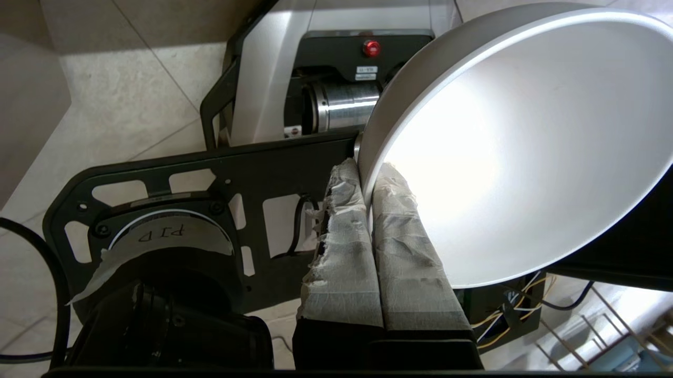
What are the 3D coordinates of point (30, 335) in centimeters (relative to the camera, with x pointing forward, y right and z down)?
(90.0, -80.1, 36.9)

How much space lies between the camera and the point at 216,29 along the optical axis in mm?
711

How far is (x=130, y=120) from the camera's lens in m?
0.74

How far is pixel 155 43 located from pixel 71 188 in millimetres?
552

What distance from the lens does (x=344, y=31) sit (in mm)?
563

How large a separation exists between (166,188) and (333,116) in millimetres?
457

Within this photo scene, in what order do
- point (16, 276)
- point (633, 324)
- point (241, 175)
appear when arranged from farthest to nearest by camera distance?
point (633, 324)
point (16, 276)
point (241, 175)

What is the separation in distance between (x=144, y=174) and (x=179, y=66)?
1.830ft

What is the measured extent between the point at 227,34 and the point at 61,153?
43.8 cm

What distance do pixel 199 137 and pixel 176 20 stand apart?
9.85 inches

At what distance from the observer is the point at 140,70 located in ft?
2.29

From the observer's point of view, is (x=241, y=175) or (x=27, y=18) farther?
(x=27, y=18)

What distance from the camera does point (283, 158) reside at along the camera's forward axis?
0.968ft

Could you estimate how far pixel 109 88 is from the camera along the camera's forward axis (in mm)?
698

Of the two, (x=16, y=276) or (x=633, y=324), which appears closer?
(x=16, y=276)

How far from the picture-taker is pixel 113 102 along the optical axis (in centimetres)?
71.4

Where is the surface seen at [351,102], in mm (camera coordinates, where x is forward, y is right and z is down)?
(682, 32, -185)

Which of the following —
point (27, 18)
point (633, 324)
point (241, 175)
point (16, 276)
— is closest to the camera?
point (241, 175)

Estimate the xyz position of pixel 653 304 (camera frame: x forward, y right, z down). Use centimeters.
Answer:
(266.7, 250.7, 86.2)

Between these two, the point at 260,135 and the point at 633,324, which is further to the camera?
the point at 633,324

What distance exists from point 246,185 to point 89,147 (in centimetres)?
65.1

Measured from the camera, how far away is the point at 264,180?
29.5cm

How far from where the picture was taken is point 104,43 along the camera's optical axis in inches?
25.83
